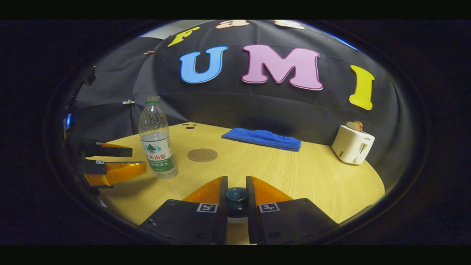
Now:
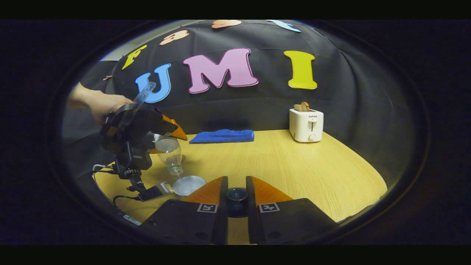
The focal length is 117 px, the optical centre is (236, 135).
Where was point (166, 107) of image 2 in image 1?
[207, 91]
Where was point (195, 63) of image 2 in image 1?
[257, 52]
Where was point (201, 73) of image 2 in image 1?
[263, 63]
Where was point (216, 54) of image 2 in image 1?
[282, 48]
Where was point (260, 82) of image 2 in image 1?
[323, 89]
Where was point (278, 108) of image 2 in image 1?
[330, 121]
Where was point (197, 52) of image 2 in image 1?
[260, 42]
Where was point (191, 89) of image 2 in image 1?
[245, 78]
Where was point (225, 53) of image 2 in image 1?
[292, 50]
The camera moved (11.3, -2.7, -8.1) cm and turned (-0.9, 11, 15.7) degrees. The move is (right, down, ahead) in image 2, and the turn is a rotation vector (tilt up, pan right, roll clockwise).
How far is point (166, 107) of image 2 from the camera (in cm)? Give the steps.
Match in image 1: (207, 91)
Lens distortion: too large to triangulate
Depth ≈ 68.2 cm
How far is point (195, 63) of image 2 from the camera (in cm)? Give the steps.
Match in image 1: (257, 52)
Lens distortion: too large to triangulate
Depth ≈ 52.9 cm
